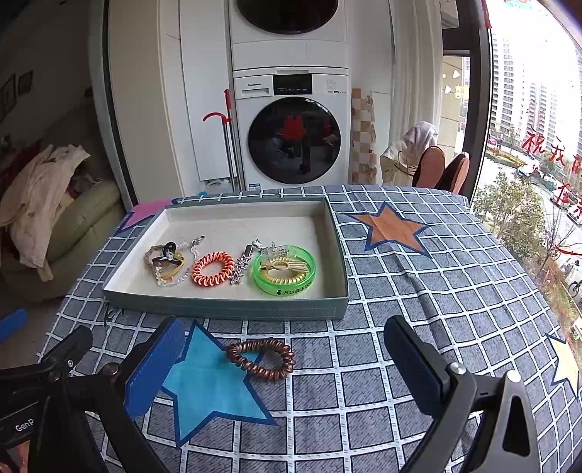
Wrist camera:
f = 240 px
the depth at the tray @ (x=228, y=305)? Measure in cm.
21.5 cm
Point (x=209, y=323) closer than 18 cm to the lens?
no
I'd like the distance from the camera to point (x=141, y=242). Measure in cm.
31.5 cm
If I'm looking through this camera, how far away is point (x=234, y=61)? Measure in cm.
91.5 cm
Tell me if point (x=223, y=190) is nearer to the camera than 60 cm.
no
If I'm looking through this camera, how far away is point (x=190, y=160)? Measure in cm.
113.3 cm
